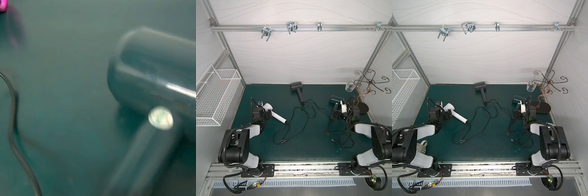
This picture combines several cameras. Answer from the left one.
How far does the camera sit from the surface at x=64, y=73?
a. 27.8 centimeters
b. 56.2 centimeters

a

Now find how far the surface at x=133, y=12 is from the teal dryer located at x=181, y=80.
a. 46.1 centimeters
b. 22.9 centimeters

b

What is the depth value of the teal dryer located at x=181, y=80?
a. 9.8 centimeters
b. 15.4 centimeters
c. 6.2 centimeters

b

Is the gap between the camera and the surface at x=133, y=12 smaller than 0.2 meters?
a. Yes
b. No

b

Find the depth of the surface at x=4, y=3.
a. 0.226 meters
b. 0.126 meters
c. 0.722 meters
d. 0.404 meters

d

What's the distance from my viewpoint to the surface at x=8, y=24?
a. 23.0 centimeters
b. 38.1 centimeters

b

